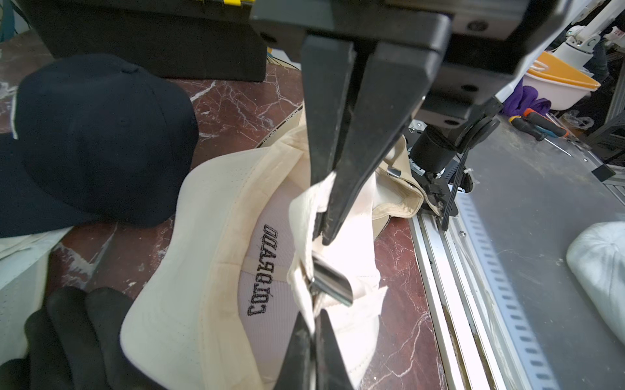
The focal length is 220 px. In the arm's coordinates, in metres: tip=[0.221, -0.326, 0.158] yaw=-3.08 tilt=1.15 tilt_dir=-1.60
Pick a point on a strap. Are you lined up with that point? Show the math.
Strap: pixel (305, 216)
Where the gripper would land if lowered straight down: (312, 317)
Gap right in the picture ≈ -0.009 m
Gap up in the picture ≈ 0.027 m
Picture right, in the arm's axes = (cos(yaw), sin(yaw)) = (cos(-3.08), sin(-3.08)) = (-0.998, -0.062)
Picture up, in the arm's axes = (-sin(yaw), cos(yaw)) = (0.062, -0.998)
Move = gap right * picture right + gap up * picture up = -0.009 * (-0.998, -0.062) + 0.027 * (0.062, -0.998) = (0.011, -0.026) m
New position = tip + move = (0.221, -0.326) + (0.011, -0.026) = (0.232, -0.352) m
Length of the move = sqrt(0.011^2 + (-0.026)^2) = 0.028 m
Lined up (within 0.02 m)? 0.028 >= 0.02, so no
